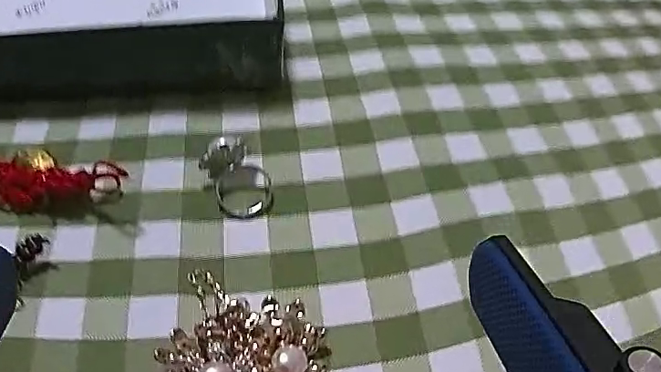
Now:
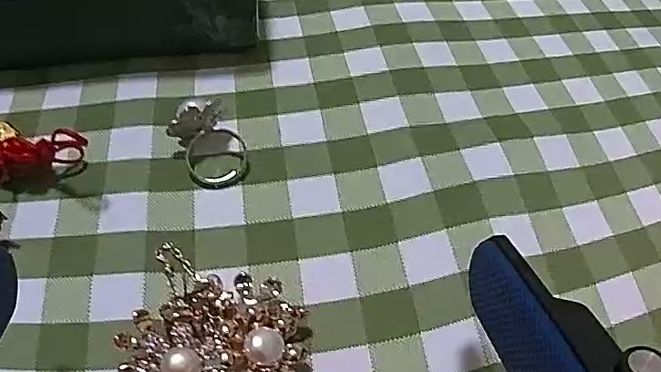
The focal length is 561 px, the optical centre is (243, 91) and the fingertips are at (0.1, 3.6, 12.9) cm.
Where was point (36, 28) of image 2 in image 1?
[69, 60]
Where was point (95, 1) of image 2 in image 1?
[126, 38]
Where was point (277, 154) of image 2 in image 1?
[299, 189]
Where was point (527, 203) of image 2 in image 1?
[526, 237]
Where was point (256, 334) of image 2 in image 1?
[282, 351]
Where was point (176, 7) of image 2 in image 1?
[203, 47]
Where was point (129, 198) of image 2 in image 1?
[163, 226]
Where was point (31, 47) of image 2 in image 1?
[64, 78]
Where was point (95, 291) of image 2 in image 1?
[132, 311]
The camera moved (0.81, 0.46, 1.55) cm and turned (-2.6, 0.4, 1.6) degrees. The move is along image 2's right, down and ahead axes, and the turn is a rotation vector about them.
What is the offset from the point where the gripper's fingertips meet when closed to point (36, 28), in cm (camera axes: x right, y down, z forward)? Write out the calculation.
Same point in image 1: (69, 60)
Lens distortion: too large to triangulate
Estimated depth ~ 20.2 cm
Right of the camera ~ -7.9 cm
Down from the camera ~ -2.4 cm
From the fingertips = (right, down, depth) - fingertips = (-7.9, -2.4, 20.2) - (0.1, 3.6, 12.9) = (-8.0, -6.0, 7.3) cm
If I closed now, would that point be between the fingertips? no
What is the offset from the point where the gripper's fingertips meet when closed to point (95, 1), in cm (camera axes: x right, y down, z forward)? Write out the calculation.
Same point in image 1: (126, 38)
Lens distortion: too large to triangulate
Estimated depth ~ 19.5 cm
Right of the camera ~ -5.3 cm
Down from the camera ~ -3.2 cm
From the fingertips = (right, down, depth) - fingertips = (-5.3, -3.2, 19.5) - (0.1, 3.6, 12.9) = (-5.4, -6.8, 6.6) cm
If I closed now, would that point be between the fingertips? no
